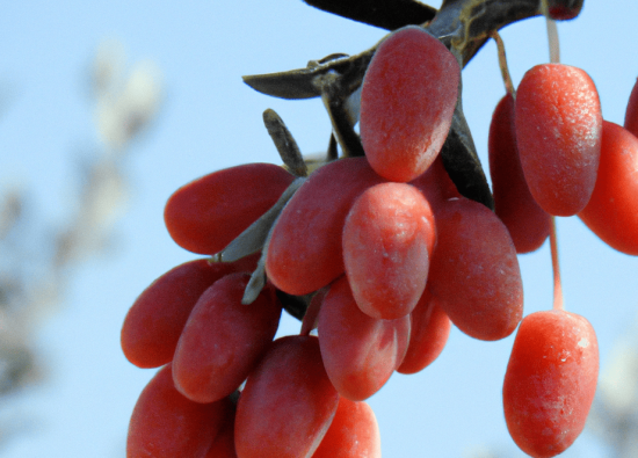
How long would the berry with dull skin at pixel (407, 103) be if I held it up to a ruler?
14 mm.
Can you estimate how wide the berry with dull skin at pixel (407, 103) actually is?
8 mm.
The ripe red fruit at pixel (513, 183) is how far from the camera?
111 mm.
